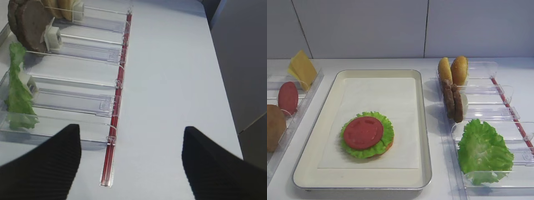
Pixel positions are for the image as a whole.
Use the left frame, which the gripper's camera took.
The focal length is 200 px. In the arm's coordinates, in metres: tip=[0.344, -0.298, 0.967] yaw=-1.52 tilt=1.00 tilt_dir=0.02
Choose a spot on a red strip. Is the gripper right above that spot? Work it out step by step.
Red strip: pixel (119, 82)
Where the gripper would land: (126, 191)
Error right in the picture ≈ -0.017 m
Error up in the picture ≈ 0.177 m
Picture right, in the arm's axes = (cos(yaw), sin(yaw)) = (cos(-1.52), sin(-1.52)) = (0.051, -0.999)
Picture up, in the arm's axes = (-sin(yaw), cos(yaw)) = (0.999, 0.051)
Move = error right · picture right + error up · picture up = -0.017 · (0.051, -0.999) + 0.177 · (0.999, 0.051) = (0.176, 0.026) m
New position = tip + move = (0.344, -0.298) + (0.176, 0.026) = (0.520, -0.272) m
Distance to move = √(0.176² + 0.026²) = 0.178 m
Lined up (within 0.02 m)? 0.178 ≥ 0.02, so no
